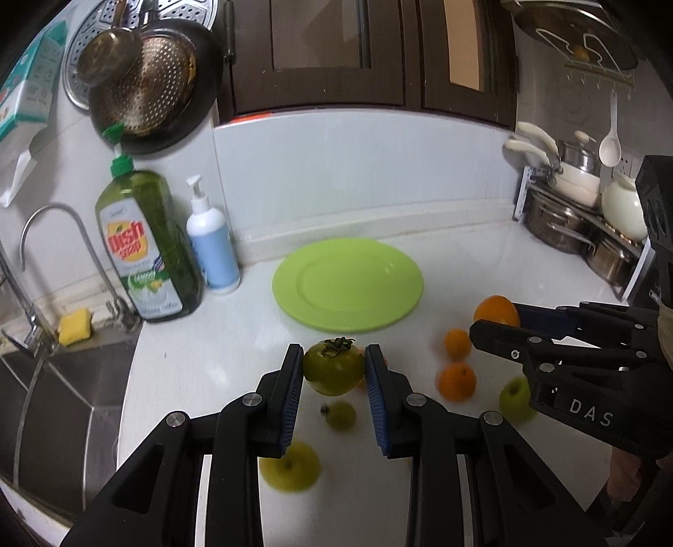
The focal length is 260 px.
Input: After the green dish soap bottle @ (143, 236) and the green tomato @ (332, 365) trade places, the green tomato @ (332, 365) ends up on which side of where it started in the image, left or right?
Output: left
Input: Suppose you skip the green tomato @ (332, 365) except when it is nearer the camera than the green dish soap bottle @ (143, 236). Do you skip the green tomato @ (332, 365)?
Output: no
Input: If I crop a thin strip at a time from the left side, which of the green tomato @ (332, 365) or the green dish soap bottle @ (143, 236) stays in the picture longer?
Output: the green tomato
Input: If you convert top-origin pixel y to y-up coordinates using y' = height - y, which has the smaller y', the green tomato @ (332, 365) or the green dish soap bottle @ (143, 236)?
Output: the green tomato
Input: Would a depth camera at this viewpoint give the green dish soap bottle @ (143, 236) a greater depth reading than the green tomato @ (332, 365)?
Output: yes
